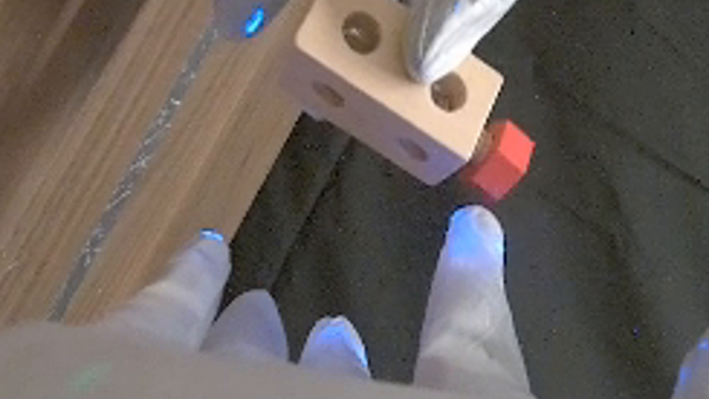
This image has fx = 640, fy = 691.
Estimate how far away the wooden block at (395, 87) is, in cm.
17.2
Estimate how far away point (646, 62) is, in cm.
65.6
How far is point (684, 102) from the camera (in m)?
0.66
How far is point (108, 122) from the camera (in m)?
0.29
